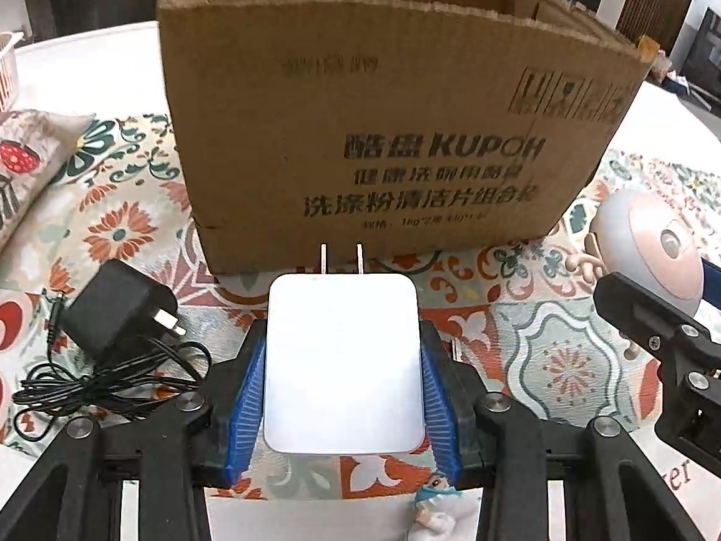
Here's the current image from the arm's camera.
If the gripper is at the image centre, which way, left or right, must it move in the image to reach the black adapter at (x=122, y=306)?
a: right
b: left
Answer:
b
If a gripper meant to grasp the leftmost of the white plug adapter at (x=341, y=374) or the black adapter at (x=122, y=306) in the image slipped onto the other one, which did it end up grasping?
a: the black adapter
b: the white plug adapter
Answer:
b
